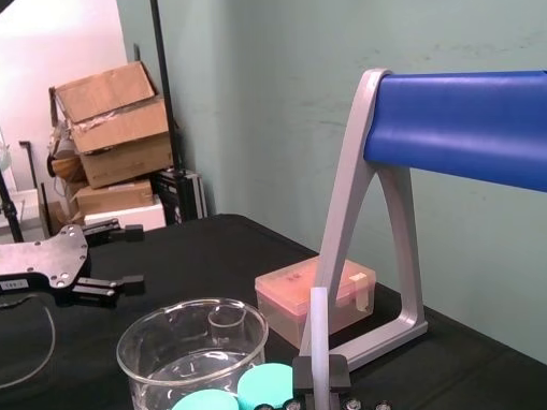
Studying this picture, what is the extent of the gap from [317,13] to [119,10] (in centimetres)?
190.4

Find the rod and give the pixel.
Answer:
[318,341]

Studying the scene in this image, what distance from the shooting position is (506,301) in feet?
2.291

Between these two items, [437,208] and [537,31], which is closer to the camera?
[537,31]

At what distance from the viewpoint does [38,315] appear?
1.819ft

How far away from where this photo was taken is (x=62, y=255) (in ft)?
1.314

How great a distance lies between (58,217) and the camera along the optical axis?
2614 mm

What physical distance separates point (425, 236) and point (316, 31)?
1.760 feet

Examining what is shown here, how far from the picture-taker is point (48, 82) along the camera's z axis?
2.447 meters

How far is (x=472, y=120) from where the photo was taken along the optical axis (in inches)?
10.58

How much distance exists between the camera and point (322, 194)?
3.636ft

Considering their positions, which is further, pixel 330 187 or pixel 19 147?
pixel 19 147

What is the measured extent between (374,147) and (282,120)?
2.930ft

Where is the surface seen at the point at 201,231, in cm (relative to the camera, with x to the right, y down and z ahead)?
(-13.7, 5.1, 81.5)

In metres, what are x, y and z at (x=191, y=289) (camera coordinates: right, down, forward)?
(-0.113, 0.118, 0.592)

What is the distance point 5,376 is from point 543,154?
1.701 feet

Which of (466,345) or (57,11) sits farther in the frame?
(57,11)

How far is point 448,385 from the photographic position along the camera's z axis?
37.1cm
